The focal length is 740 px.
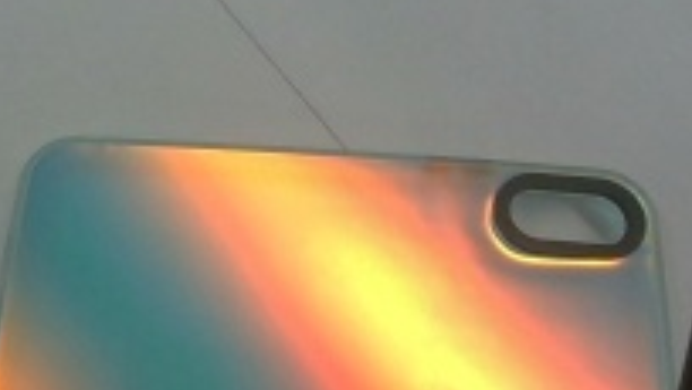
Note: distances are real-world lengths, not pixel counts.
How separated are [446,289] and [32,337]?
0.302ft

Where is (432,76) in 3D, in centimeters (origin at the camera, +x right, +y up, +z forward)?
(2.1, 3.0, 19.7)

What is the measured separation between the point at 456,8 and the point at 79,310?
125mm

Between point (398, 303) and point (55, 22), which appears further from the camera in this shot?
point (55, 22)

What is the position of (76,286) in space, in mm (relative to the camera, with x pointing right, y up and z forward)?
(-61, -21, 159)

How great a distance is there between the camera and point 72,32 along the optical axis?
198 millimetres

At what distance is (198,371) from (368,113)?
7.9cm

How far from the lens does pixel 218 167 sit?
17.3cm

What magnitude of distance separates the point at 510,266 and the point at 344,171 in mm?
43

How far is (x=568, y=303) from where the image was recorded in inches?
6.47

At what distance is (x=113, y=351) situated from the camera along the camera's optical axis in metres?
0.155

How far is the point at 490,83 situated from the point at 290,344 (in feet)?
0.284

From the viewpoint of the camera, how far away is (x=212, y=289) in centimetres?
16.2

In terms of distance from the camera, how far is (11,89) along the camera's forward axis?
0.190 meters

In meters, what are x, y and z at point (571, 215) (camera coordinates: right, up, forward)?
(0.049, -0.005, 0.172)

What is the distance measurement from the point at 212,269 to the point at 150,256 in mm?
15

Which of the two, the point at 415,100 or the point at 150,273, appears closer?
the point at 150,273

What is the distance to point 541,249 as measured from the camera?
6.57 inches

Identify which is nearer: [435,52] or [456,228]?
[456,228]

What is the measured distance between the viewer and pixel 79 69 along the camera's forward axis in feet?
0.635

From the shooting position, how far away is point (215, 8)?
0.666 ft
